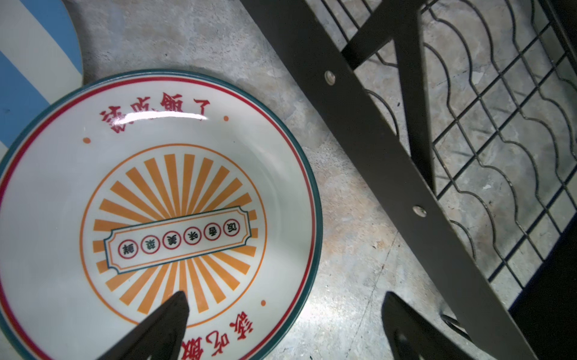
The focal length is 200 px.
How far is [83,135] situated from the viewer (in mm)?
131

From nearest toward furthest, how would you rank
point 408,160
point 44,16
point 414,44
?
1. point 414,44
2. point 408,160
3. point 44,16

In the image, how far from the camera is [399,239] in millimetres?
193

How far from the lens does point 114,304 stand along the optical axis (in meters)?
0.137

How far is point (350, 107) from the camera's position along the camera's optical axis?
0.124m

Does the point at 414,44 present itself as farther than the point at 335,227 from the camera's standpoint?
No

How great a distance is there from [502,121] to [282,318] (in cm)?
28.8

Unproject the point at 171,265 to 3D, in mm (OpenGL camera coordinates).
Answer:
(-82, -55, -147)

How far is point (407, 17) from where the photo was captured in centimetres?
7.7

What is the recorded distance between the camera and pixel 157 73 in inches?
5.26

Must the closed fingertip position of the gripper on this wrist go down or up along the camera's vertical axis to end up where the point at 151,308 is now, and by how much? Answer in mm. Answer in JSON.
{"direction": "down", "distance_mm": 31}

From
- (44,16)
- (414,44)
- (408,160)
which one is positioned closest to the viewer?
(414,44)

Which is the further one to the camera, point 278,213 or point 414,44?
point 278,213

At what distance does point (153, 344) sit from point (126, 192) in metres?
0.110

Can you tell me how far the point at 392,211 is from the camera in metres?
0.154

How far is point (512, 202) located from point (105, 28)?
40.2 cm

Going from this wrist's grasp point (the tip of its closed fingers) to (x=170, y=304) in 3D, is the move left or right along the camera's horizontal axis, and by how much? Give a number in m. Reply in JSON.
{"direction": "left", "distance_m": 0.046}

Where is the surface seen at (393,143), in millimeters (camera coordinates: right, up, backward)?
(61, 22, -114)

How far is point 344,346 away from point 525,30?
36.6cm

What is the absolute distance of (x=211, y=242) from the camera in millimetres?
154

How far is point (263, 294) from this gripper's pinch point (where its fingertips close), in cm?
7.0

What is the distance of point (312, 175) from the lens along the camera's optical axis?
0.153 metres

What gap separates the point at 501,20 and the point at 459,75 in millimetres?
84

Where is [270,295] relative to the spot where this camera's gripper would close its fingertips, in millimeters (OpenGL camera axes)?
(-11, -28, -62)

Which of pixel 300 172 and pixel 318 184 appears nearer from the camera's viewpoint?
pixel 300 172

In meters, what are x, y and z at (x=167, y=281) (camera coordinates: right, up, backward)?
(-0.085, -0.065, -0.146)
